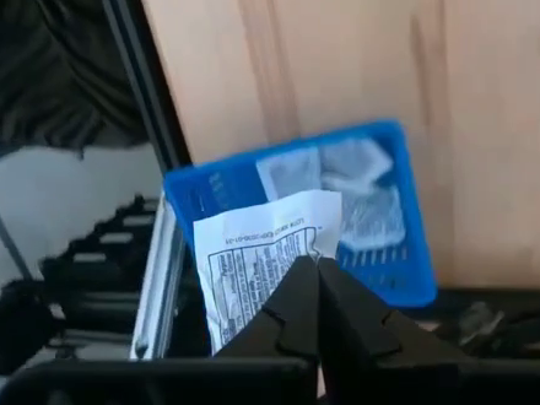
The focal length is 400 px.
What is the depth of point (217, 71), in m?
0.275
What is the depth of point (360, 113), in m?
0.254
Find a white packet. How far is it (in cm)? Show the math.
Position in the image: (290, 171)
Edges: (261, 181), (320, 165)
Apparent size = √((320 - 261)² + (181 - 165)²) = 61 px
True size ≈ 4.0 cm
Distance = focal length × true size / apparent size = 400 × 4.0 / 61 = 26.2 cm
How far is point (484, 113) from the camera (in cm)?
22.8
